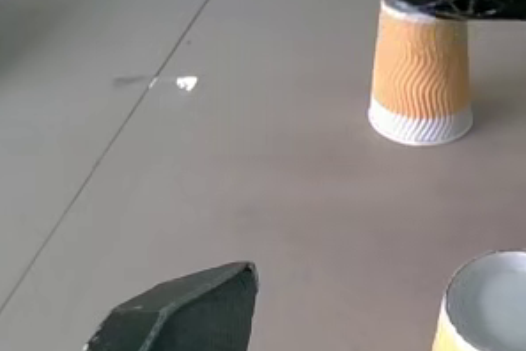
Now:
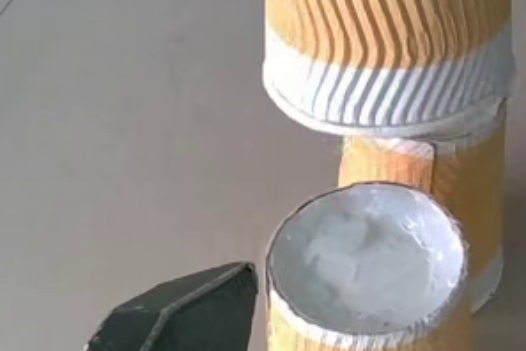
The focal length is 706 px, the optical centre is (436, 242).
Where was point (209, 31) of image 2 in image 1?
[274, 205]
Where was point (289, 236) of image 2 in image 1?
out of view
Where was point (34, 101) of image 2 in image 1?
[109, 287]
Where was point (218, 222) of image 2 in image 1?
out of view
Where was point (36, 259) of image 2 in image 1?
out of view
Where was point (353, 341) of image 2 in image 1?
out of view
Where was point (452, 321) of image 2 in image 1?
out of view
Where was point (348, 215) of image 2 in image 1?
out of view
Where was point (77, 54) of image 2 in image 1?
[148, 234]
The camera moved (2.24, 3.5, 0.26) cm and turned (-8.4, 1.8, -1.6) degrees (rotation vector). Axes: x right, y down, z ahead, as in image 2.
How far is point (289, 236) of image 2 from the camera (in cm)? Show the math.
Match in image 1: out of view, so can't triangulate
Estimated depth ~ 17.6 cm
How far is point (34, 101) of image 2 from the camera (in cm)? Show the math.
Match in image 1: (109, 287)
Lens distortion: too large to triangulate
Estimated depth ~ 33.2 cm
